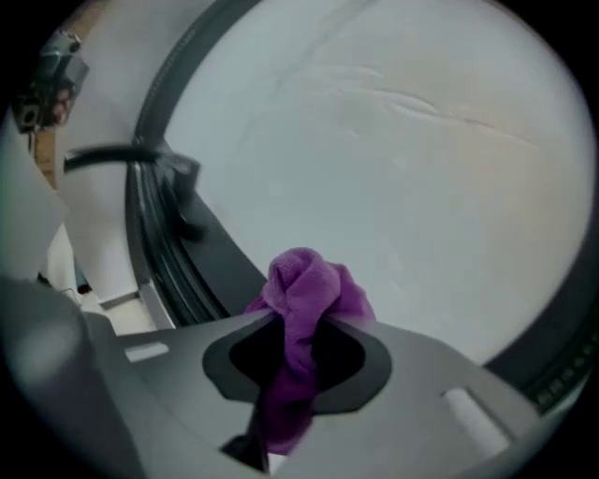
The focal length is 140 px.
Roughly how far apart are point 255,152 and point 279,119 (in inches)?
1.79

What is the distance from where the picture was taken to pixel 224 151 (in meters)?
0.16

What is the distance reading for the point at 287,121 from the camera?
0.12 meters

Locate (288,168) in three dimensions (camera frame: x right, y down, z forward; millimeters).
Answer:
(-12, -70, 134)

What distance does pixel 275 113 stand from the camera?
125 millimetres

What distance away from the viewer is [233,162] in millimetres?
159

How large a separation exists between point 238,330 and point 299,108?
0.617ft

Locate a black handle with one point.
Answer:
(176, 179)

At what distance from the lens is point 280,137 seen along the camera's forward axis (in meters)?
0.13

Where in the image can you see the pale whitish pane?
(403, 140)

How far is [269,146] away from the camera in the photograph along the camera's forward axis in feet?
0.45

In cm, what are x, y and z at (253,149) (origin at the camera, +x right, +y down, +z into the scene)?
(-5.5, -10.4, 14.5)

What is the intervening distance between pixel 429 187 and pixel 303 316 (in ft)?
0.45

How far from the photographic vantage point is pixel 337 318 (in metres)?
0.07

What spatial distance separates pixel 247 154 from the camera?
5.88 inches

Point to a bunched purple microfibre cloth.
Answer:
[305, 289]
